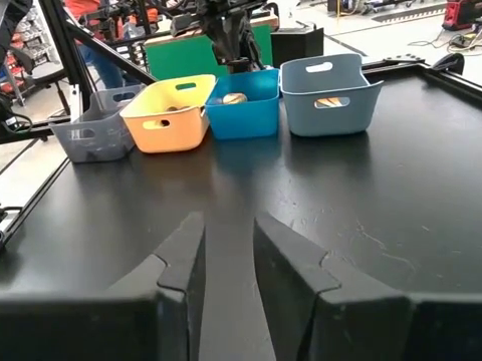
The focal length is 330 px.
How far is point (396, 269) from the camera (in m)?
0.284
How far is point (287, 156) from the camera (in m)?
0.484
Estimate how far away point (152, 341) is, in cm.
3.7
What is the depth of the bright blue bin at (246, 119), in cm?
53.3
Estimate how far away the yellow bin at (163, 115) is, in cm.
54.9
